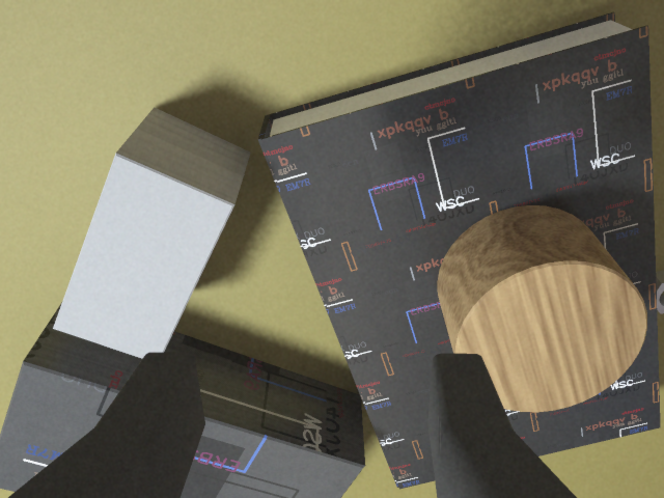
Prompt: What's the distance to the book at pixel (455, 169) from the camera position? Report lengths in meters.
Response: 0.188 m

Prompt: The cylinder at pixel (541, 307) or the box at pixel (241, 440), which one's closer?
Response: The cylinder

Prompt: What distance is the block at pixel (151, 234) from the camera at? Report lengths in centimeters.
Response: 17.9 cm

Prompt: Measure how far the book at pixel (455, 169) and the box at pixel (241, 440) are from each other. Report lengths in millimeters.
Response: 129 mm

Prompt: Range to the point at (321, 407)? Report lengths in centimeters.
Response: 25.3 cm

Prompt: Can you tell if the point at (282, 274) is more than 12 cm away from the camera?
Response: Yes

